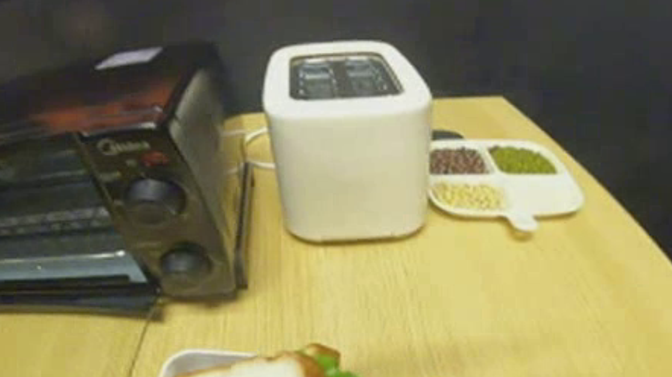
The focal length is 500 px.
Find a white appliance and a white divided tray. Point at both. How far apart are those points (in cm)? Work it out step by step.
White appliance: pixel (344, 96), depth: about 35.8 cm
White divided tray: pixel (534, 195), depth: about 41.7 cm
Offset in the image plane: about 20.4 cm
Depth offset = 41.7 - 35.8 = 5.9 cm
Distance = sqrt(offset in the image plane^2 + depth offset^2) = sqrt(20.4^2 + 5.9^2) = 21.2 cm
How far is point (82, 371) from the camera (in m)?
0.342
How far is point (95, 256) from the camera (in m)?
0.415
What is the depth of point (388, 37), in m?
0.713
